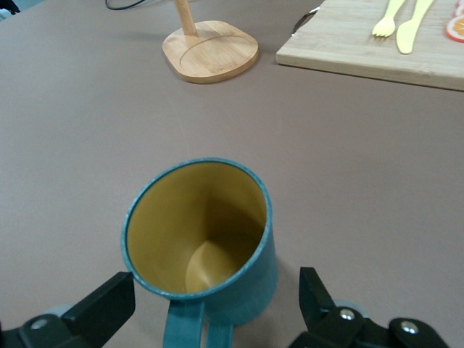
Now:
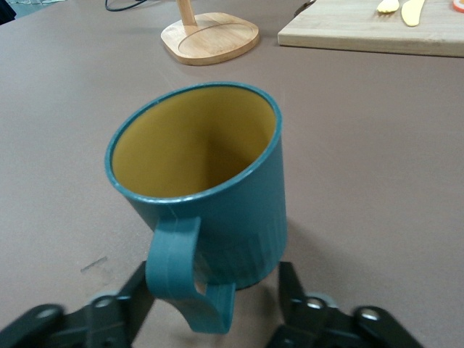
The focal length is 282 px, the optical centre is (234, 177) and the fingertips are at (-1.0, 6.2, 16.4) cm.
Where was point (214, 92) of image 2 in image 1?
[212, 165]
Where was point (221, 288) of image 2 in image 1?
[221, 329]
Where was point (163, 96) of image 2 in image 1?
[166, 171]
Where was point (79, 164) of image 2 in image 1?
[91, 192]
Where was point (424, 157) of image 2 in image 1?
[407, 200]
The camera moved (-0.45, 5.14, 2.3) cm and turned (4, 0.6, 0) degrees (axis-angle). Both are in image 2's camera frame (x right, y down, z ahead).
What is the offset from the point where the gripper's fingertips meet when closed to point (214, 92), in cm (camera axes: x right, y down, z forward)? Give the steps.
In image 1: (212, 165)
Lens distortion: small
Corrected for the turn = (212, 165) rotated by (-4, -0.6, 0) degrees = (209, 185)
Disparity in y = 185 - 92 = 93 px
Pixels from centre = 185 - 177 = 8 px
Depth = (focal length × move down - pixels from centre × move ahead) / disparity = (282 × 5.14 - 8 × 2.3) / 93 = (1449.48 - 18.4) / 93 = 1431.08 / 93 = 15.4 cm
Right of the camera = (x - centre x) × depth / focal length = (214 - 234) × 15.4 / 282 = -1.1 cm
Down from the camera = (y - centre y) × depth / focal length = (92 - 177) × 15.4 / 282 = -4.6 cm
Offset = (right, down, depth) - fingertips = (-1.1, -4.6, 15.4) - (-1.0, 6.2, 16.4) = (-0.1, -10.8, -1.0) cm
Between the fingers? no
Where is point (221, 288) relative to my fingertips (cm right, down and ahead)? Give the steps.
In image 1: (221, 329)
Lens distortion: small
Corrected for the turn = (221, 329) rotated by (-4, -0.6, 0) degrees = (217, 356)
Disparity in y = 356 - 288 = 68 px
Pixels from centre = 356 - 177 = 179 px
Depth = (focal length × move down - pixels from centre × move ahead) / disparity = (282 × 5.14 - 179 × 2.3) / 68 = (1449.48 - 411.7) / 68 = 1037.78 / 68 = 15.3 cm
Right of the camera = (x - centre x) × depth / focal length = (221 - 234) × 15.3 / 282 = -0.7 cm
Down from the camera = (y - centre y) × depth / focal length = (288 - 177) × 15.3 / 282 = 6.0 cm
Offset = (right, down, depth) - fingertips = (-0.7, 6.0, 15.3) - (-1.0, 6.2, 16.4) = (0.3, -0.2, -1.1) cm
Between the fingers? yes
